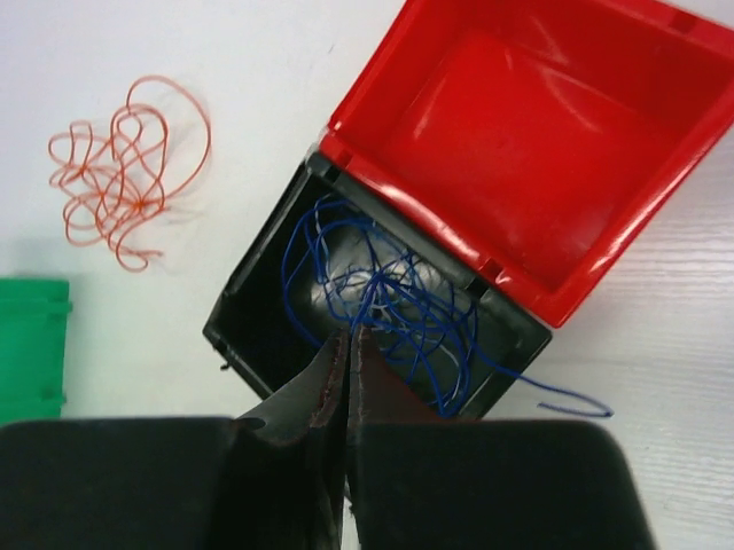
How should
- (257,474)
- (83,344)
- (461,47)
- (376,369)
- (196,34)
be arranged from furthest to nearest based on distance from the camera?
(83,344) → (196,34) → (461,47) → (376,369) → (257,474)

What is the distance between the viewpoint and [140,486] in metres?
0.03

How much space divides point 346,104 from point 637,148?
0.15 metres

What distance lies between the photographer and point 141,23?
40.2cm

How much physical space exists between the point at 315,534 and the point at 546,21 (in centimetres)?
23.6

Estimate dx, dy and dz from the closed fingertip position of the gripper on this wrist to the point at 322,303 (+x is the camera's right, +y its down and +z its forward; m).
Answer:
(-0.026, -0.003, 0.156)

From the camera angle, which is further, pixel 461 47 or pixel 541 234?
pixel 461 47

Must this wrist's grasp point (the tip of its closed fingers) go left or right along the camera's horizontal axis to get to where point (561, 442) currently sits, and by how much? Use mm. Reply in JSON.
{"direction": "right", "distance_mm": 19}

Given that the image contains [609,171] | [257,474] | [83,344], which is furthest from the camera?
[83,344]

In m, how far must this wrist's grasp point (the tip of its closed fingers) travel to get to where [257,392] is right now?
0.12

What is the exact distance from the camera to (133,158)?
0.40 meters

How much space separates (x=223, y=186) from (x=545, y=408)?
0.27 m

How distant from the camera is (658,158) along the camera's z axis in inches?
8.79

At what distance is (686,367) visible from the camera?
0.22 m

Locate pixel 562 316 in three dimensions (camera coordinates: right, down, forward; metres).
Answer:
(0.074, 0.015, 0.172)

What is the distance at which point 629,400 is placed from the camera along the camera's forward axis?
0.23 m

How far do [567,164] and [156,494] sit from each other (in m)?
0.26

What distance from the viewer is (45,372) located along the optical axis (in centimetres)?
41.4

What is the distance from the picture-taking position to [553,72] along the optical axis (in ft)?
0.81

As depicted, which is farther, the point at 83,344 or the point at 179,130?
the point at 83,344

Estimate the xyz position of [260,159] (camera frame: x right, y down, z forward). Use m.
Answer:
(-0.080, -0.088, 0.336)

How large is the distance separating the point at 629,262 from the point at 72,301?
0.46 m

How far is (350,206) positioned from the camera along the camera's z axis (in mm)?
277

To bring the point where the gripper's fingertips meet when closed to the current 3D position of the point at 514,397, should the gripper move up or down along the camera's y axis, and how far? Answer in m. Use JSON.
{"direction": "down", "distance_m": 0.047}

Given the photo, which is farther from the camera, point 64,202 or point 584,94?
point 64,202

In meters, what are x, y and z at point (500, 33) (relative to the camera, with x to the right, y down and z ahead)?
(0.074, -0.138, 0.254)

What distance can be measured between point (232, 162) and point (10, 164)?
31.6cm
